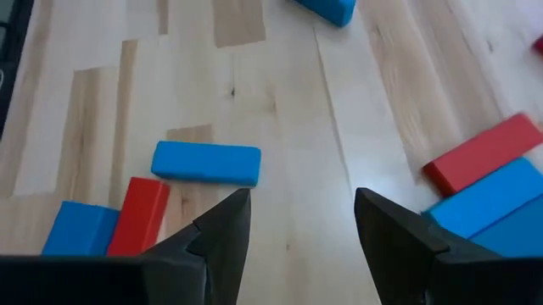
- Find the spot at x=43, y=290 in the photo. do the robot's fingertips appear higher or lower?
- higher
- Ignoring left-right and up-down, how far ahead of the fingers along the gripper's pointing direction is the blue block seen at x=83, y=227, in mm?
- 46 mm
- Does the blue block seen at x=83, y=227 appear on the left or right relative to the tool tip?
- left
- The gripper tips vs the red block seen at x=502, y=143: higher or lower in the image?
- lower
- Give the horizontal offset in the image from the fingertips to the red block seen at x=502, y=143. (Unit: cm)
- 14.0 cm right
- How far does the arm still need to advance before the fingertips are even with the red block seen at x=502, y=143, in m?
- 0.077 m
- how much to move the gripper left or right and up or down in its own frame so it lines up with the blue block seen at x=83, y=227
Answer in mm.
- 129 mm left / 46 mm down
